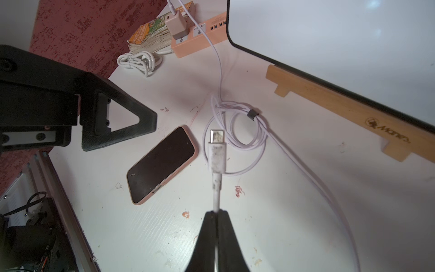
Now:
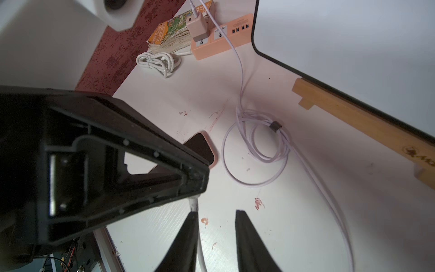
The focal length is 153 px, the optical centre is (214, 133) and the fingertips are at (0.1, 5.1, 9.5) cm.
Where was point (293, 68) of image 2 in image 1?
[266, 56]
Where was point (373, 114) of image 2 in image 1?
[338, 92]
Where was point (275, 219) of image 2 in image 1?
[255, 205]
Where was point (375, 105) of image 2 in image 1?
[338, 84]
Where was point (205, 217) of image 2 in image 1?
[186, 210]
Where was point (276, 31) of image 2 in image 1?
[247, 22]
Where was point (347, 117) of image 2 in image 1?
[316, 97]
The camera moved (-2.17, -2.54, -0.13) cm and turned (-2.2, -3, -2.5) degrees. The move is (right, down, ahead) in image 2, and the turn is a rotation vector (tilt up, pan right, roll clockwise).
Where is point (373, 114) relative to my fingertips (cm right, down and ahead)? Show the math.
Match in image 1: (338, 92)
Lens distortion: small
With the camera's turn undone = (338, 92) rotated by (2.2, 3, 2.5) degrees = (355, 90)
Disparity in y = 90 - 114 = -24 px
Pixels from centre = 90 - 133 = -43 px
Depth = (focal length · move down - pixels from centre · move ahead) / disparity = (153 · (-2.54) - (-43) · (-0.13)) / (-24) = (-388.62 - 5.59) / (-24) = -394.21 / (-24) = 16.4 cm
Right of the camera ≈ 17.1 cm
Down from the camera ≈ -1.9 cm
From the fingertips = (right, down, depth) - fingertips = (17.1, -1.9, 16.4) - (0.1, 5.1, 9.5) = (17.0, -7.0, 6.9) cm
Would the fingertips close on that exact spot? no
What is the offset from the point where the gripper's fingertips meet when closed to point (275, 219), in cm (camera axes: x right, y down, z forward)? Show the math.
Match in image 1: (255, 205)
Lens distortion: small
With the camera's turn undone = (255, 205) rotated by (2.2, 3, 2.5) degrees = (260, 201)
Disparity in y = 201 - 219 = -18 px
Pixels from centre = 201 - 133 = 68 px
Depth = (focal length · move down - pixels from centre · move ahead) / disparity = (153 · (-2.54) - 68 · (-0.13)) / (-18) = (-388.62 - (-8.84)) / (-18) = -379.78 / (-18) = 21.1 cm
Right of the camera ≈ 8.4 cm
Down from the camera ≈ 11.2 cm
From the fingertips = (right, down, depth) - fingertips = (8.4, 11.2, 21.1) - (0.1, 5.1, 9.5) = (8.3, 6.1, 11.6) cm
Would the fingertips close on that exact spot? no
